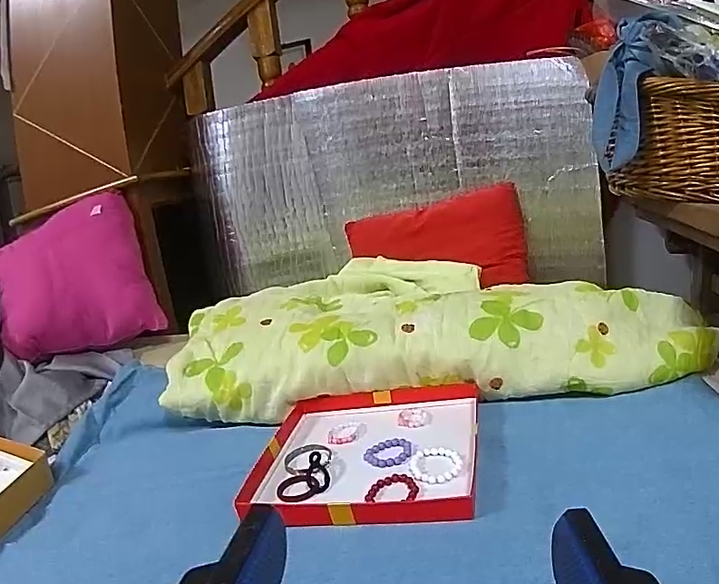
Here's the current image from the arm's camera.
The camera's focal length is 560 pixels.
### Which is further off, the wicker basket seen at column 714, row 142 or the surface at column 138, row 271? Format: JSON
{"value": "surface at column 138, row 271"}

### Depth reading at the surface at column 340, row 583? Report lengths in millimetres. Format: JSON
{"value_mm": 463}

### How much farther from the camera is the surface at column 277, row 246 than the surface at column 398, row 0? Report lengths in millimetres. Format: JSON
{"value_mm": 230}

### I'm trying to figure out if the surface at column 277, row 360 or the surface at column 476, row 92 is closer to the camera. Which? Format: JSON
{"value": "surface at column 277, row 360"}

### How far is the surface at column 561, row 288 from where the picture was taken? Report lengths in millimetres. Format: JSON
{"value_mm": 801}

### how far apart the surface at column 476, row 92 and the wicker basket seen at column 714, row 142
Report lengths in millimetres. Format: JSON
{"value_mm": 599}

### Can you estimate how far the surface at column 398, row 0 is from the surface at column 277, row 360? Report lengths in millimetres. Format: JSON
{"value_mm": 929}

